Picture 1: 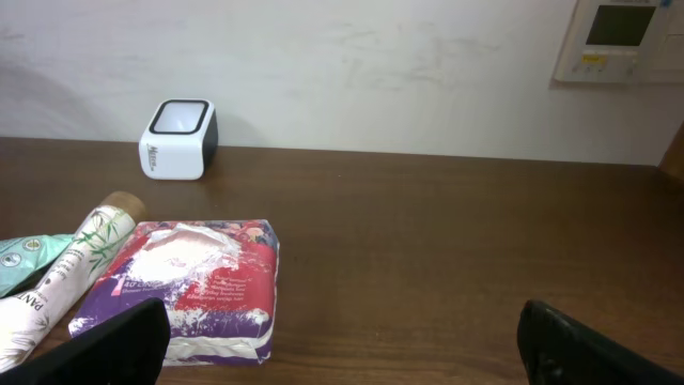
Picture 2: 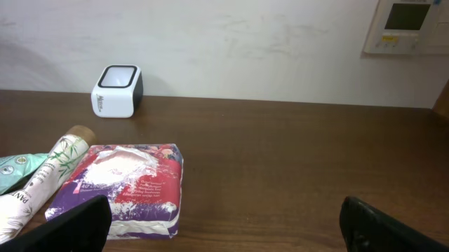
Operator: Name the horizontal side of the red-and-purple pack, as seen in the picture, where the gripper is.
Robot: Right
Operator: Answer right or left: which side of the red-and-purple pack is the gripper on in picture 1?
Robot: Right
